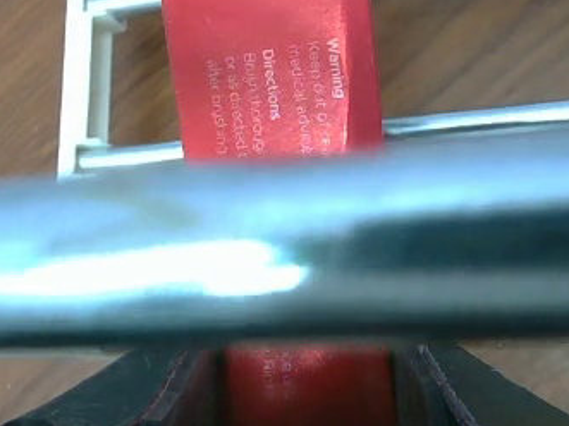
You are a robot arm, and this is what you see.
Depth comparison of the spot at (238, 11) and the spot at (52, 392): the farther is the spot at (52, 392).
Measured from the camera, the spot at (62, 167) is 22.4 centimeters away.
Of the spot at (291, 9) and the spot at (487, 380), the one sitting further away is the spot at (291, 9).
Relative to the camera, the spot at (489, 55) sits at a depth of 22.5 centimeters.
